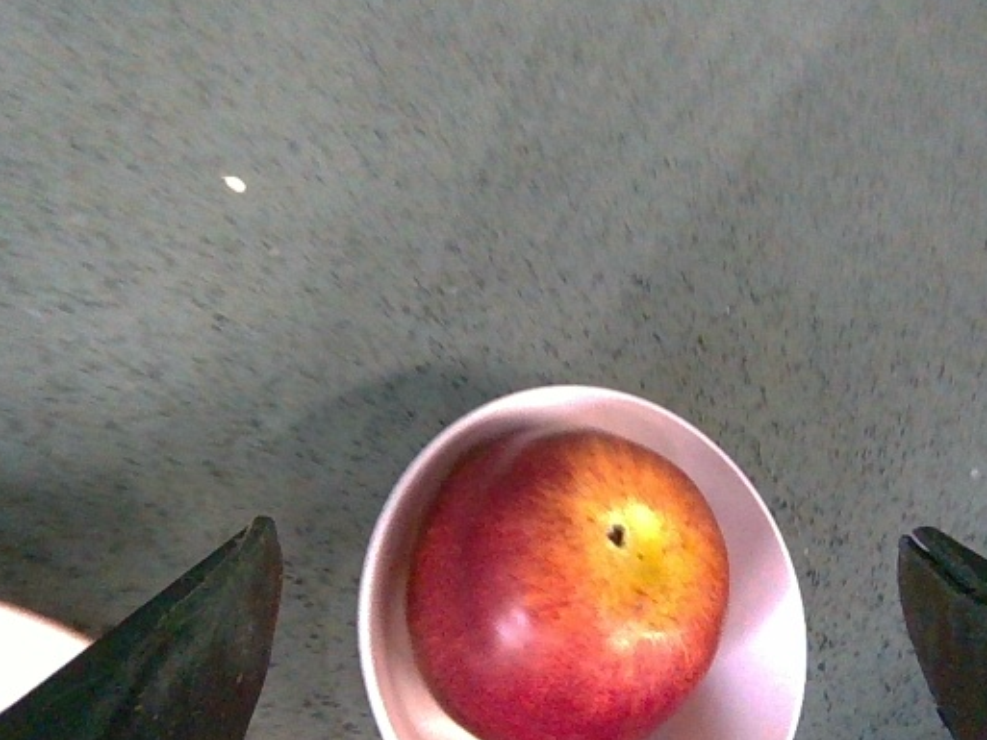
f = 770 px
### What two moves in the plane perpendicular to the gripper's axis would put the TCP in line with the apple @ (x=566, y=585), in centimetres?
0.2 cm to the right, 4.0 cm down

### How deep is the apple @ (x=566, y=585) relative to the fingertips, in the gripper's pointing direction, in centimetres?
3.5 cm

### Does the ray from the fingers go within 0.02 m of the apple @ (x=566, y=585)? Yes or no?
No

